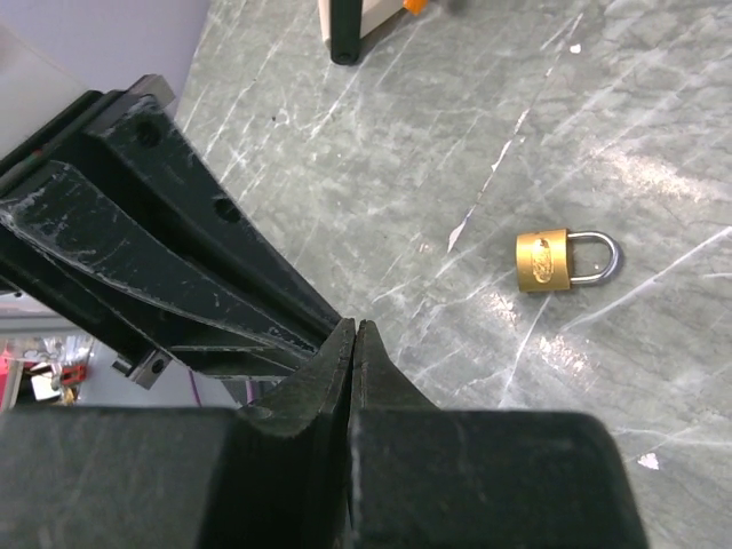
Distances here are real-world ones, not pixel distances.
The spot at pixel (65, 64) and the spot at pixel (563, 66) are 0.586 m apart.
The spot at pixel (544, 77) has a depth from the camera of 0.290 m.
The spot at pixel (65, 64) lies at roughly 0.554 m from the camera.
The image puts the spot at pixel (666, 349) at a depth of 0.237 m.
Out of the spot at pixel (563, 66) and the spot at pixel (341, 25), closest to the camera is the spot at pixel (563, 66).
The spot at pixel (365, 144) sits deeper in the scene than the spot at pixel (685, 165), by 0.155 m.
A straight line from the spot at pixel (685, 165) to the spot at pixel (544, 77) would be 0.104 m long.
